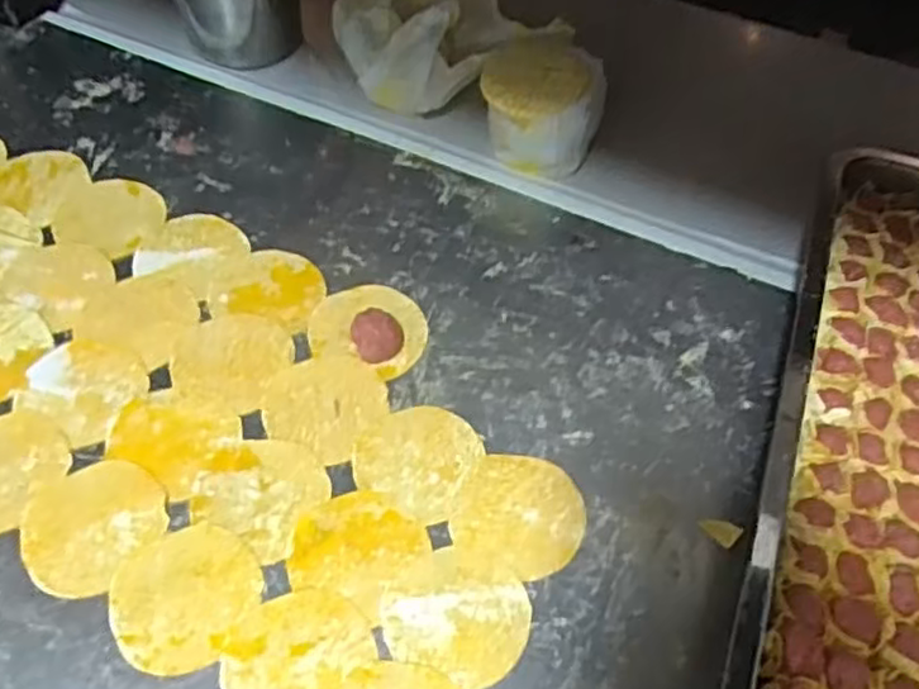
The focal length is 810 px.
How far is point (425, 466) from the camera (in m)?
0.528
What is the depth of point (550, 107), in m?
0.631
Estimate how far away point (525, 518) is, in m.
0.506
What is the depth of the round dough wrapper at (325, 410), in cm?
54.9
